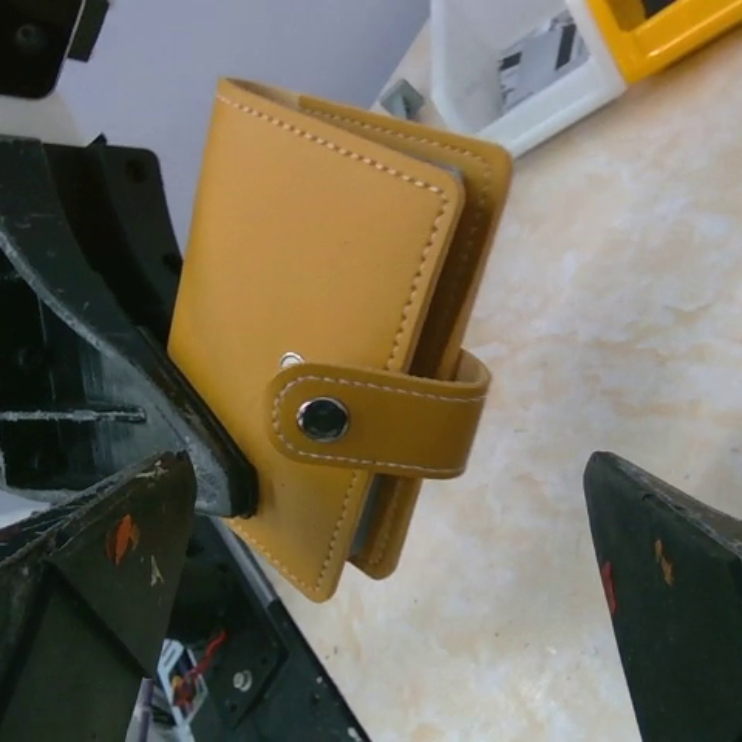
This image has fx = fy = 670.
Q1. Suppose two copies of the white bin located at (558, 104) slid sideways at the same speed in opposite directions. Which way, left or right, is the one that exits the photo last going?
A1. left

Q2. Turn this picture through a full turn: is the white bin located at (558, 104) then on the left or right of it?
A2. right

